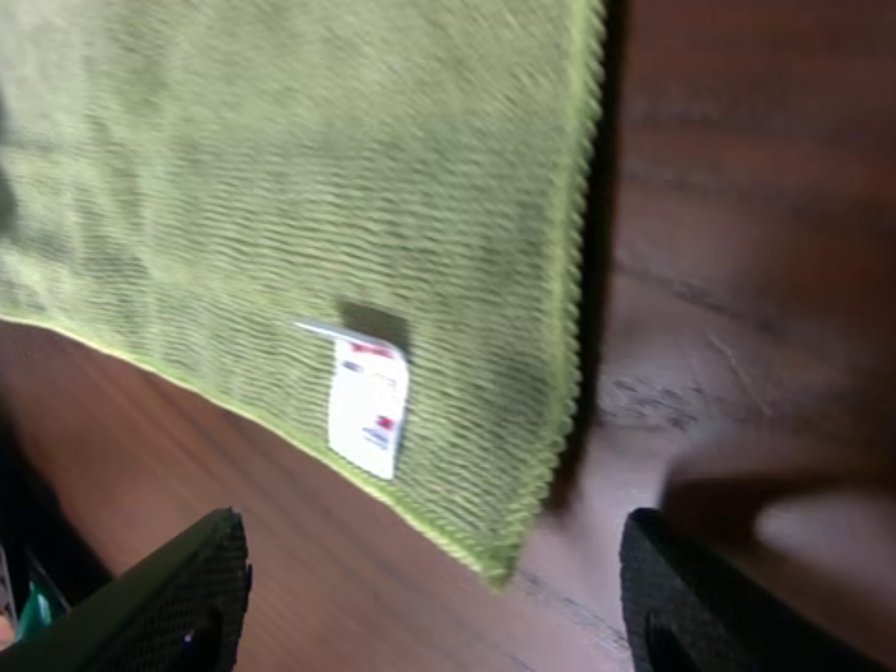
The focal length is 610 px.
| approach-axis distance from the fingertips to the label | 44 millimetres. |
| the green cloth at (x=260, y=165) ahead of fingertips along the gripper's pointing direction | 73 millimetres. |
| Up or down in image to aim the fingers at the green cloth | Up. |
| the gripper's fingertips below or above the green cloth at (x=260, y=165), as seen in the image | Below. |
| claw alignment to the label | 13 millimetres left, then 5 millimetres up. |
